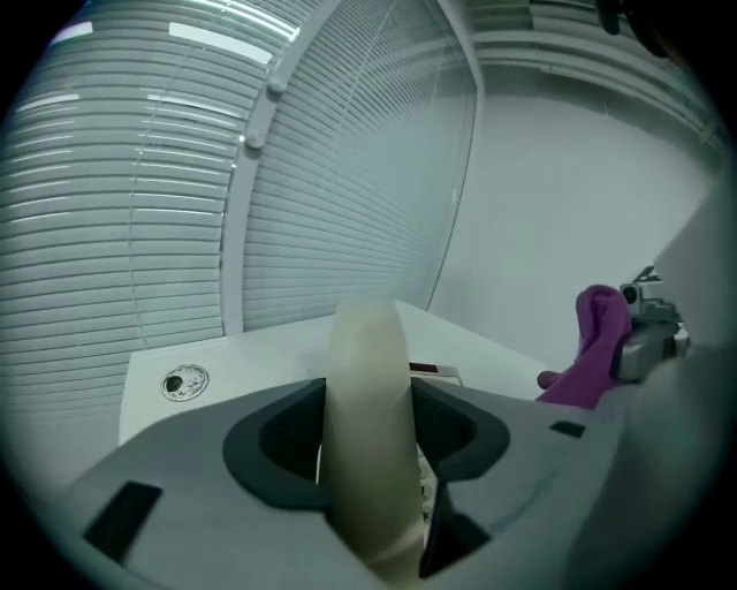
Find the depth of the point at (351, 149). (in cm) roughly 34 centimetres
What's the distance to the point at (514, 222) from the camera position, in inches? roughly 32 inches
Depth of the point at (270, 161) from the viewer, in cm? roughly 24 centimetres
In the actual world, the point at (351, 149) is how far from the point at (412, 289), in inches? roughly 27 inches
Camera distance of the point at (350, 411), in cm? roughly 8 centimetres
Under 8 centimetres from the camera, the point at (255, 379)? nope
